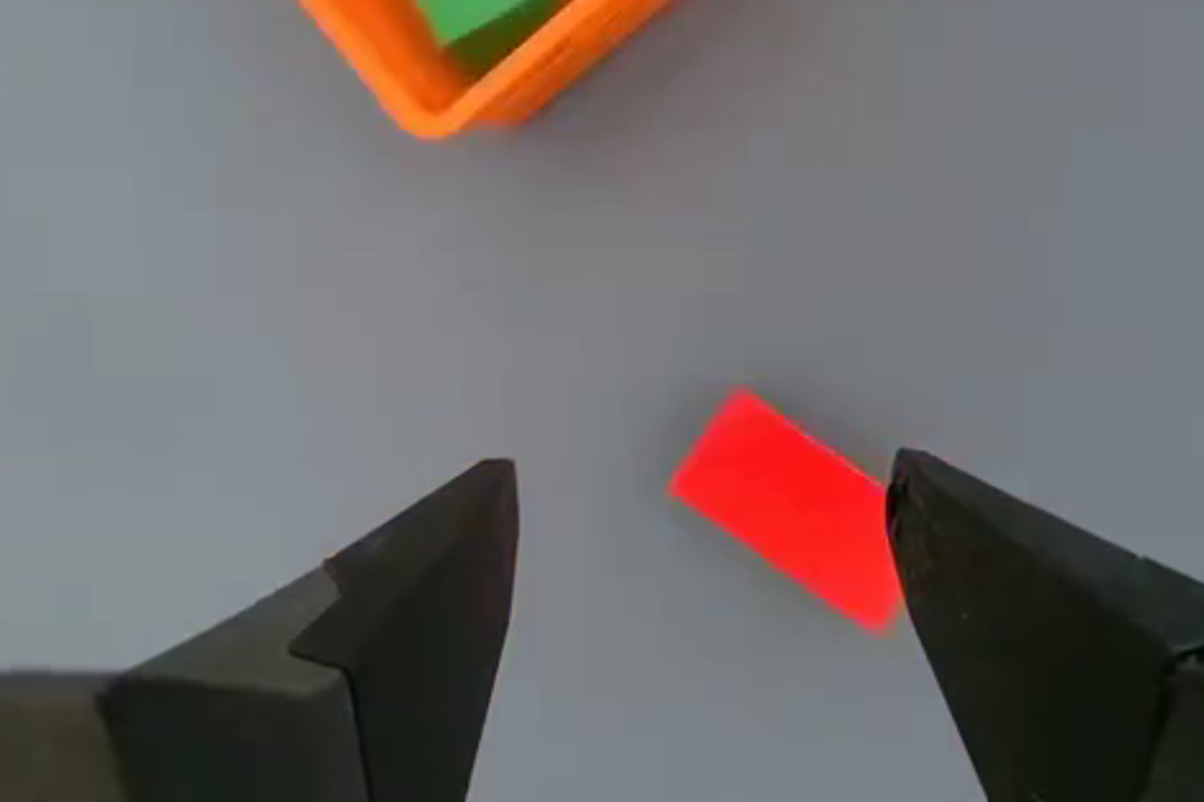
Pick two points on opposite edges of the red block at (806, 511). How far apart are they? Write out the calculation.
Actual size ≈ 3.1 cm
Opposite edges: (772, 560), (844, 458)
Size in the image = √((844 − 772)² + (560 − 458)²) = 125 px
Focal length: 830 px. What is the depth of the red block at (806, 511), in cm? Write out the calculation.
Distance = focal length × actual size / size in the image = 830 × 3.1 / 125 = 20.6 cm
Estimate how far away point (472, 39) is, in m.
0.195
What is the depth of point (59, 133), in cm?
24.3
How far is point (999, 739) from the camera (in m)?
0.079
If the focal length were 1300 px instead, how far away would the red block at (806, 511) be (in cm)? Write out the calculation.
Distance = focal length × actual size / size in the image = 1300 × 3.1 / 125 = 32.2 cm
